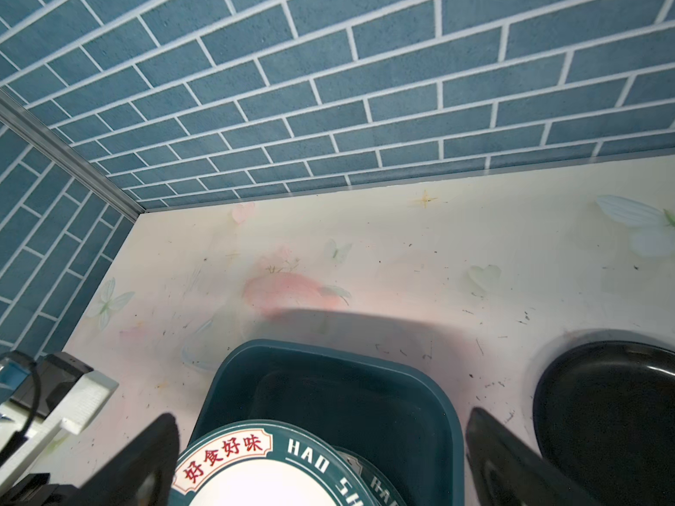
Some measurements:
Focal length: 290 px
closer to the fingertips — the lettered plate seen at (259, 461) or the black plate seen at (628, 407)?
the lettered plate
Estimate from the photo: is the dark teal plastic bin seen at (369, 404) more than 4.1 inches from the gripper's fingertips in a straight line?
yes
